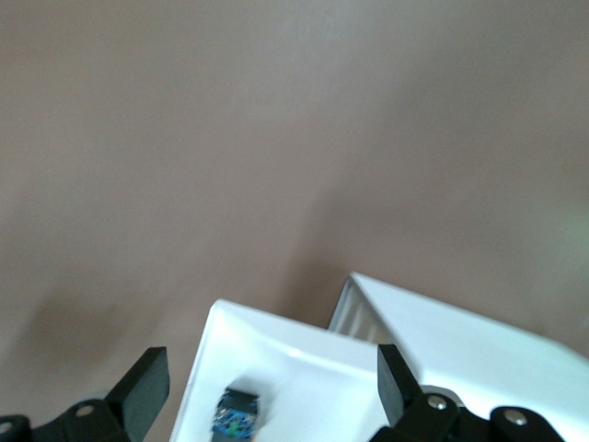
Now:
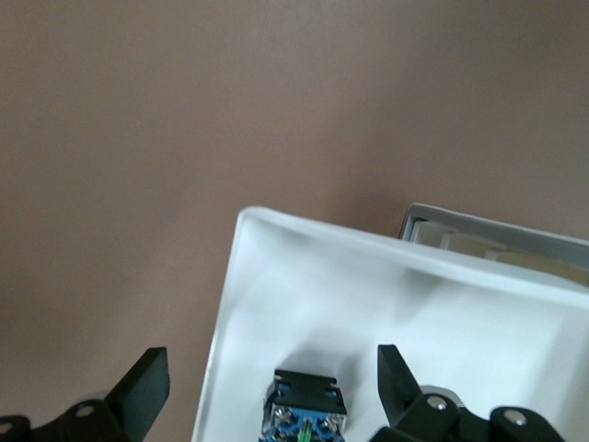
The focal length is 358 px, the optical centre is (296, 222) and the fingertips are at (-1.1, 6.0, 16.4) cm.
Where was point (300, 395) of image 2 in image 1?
[236, 403]
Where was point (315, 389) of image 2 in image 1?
[245, 400]
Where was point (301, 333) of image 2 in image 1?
[243, 369]
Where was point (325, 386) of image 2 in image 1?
[250, 399]
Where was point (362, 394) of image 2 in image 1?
[272, 407]
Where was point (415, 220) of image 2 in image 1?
[350, 285]
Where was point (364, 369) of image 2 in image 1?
[275, 393]
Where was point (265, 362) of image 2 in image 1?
[220, 383]
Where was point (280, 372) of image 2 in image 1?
[228, 389]
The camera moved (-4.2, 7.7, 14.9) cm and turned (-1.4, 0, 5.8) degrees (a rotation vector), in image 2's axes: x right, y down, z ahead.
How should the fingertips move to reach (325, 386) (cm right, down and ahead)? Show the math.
Same point in image 1: (250, 399)
Lens distortion: small
Corrected for the turn = (250, 399) rotated by (1.4, 0, -5.8) degrees = (268, 392)
Disparity in x = 268 - 325 = -57 px
Pixels from centre = 268 - 296 = -28 px
Depth = (focal length * move right - pixels from centre * move ahead) / disparity = (358 * (-4.2) - (-28) * 14.9) / (-57) = (-1503.6 - (-417.2)) / (-57) = -1086.4 / (-57) = 19.1 cm
Right of the camera = (x - centre x) * depth / focal length = (325 - 296) * 19.1 / 358 = 1.5 cm
Down from the camera = (y - centre y) * depth / focal length = (386 - 222) * 19.1 / 358 = 8.7 cm
Offset = (right, down, depth) - fingertips = (1.5, 8.7, 19.1) - (-1.1, 6.0, 16.4) = (2.6, 2.7, 2.7) cm
Between the fingers? no
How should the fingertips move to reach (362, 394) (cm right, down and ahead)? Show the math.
Same point in image 1: (272, 407)
Lens distortion: small
Corrected for the turn = (272, 407) rotated by (1.4, 0, -5.8) degrees = (290, 398)
Disparity in x = 290 - 362 = -72 px
Pixels from centre = 290 - 296 = -6 px
Depth = (focal length * move right - pixels from centre * move ahead) / disparity = (358 * (-4.2) - (-6) * 14.9) / (-72) = (-1503.6 - (-89.4)) / (-72) = -1414.2 / (-72) = 19.6 cm
Right of the camera = (x - centre x) * depth / focal length = (362 - 296) * 19.6 / 358 = 3.6 cm
Down from the camera = (y - centre y) * depth / focal length = (394 - 222) * 19.6 / 358 = 9.4 cm
Offset = (right, down, depth) - fingertips = (3.6, 9.4, 19.6) - (-1.1, 6.0, 16.4) = (4.7, 3.4, 3.2) cm
Between the fingers? no
